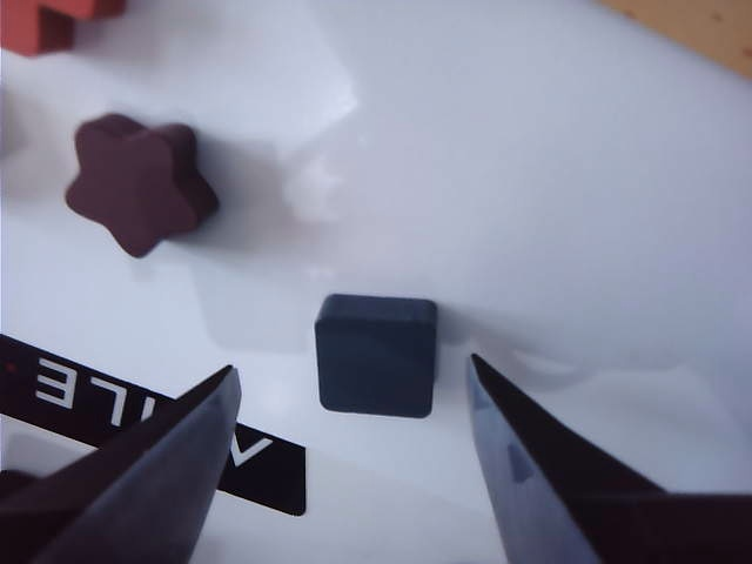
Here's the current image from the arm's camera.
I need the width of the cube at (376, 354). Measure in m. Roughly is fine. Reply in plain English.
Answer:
Width-wise, the cube at (376, 354) comes in at 0.03m.
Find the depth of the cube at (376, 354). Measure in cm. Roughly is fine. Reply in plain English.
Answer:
The camera sees the cube at (376, 354) at a depth of 13cm.
